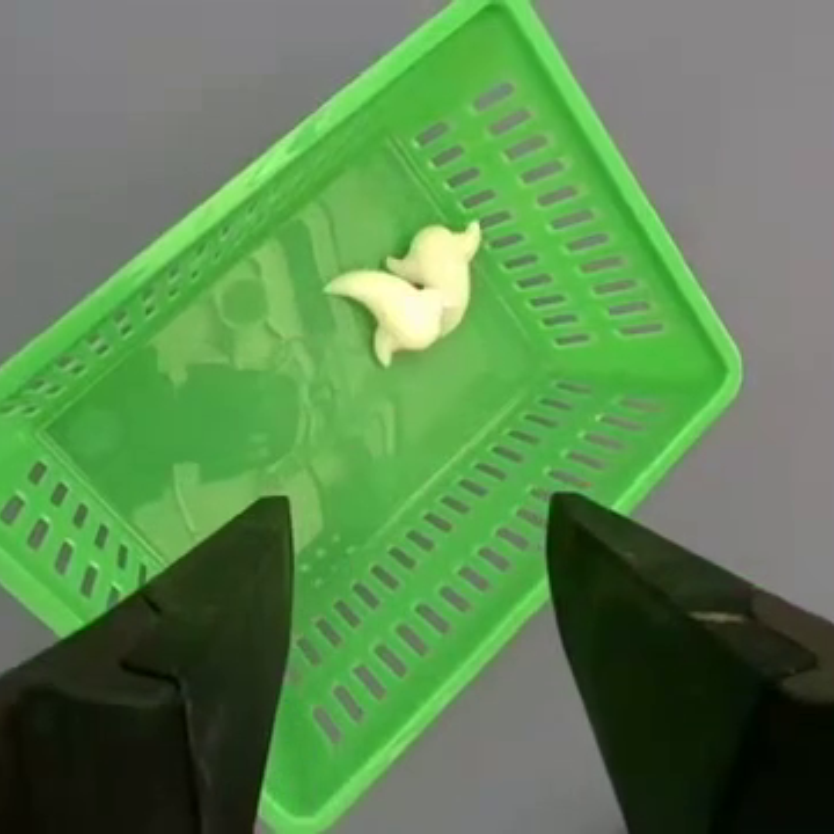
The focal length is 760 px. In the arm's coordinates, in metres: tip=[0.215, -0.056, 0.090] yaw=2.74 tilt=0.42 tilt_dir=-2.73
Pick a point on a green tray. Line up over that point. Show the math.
Green tray: at (330, 418)
Where the gripper would land: (279, 467)
Gap right in the picture ~ 0.014 m
Gap up in the picture ~ 0.013 m
Picture right, in the arm's axes = (cos(yaw), sin(yaw)) = (cos(2.74), sin(2.74)) = (-0.920, 0.391)
Picture up, in the arm's axes = (-sin(yaw), cos(yaw)) = (-0.391, -0.920)
Move = gap right * picture right + gap up * picture up = 0.014 * (-0.920, 0.391) + 0.013 * (-0.391, -0.920) = (-0.018, -0.006) m
Goal = tip + move = (0.215, -0.056) + (-0.018, -0.006) = (0.197, -0.062) m
Length of the move = sqrt((-0.018)**2 + (-0.006)**2) = 0.019 m
Lined up already (within 0.02 m)? 0.019 < 0.02, so yes
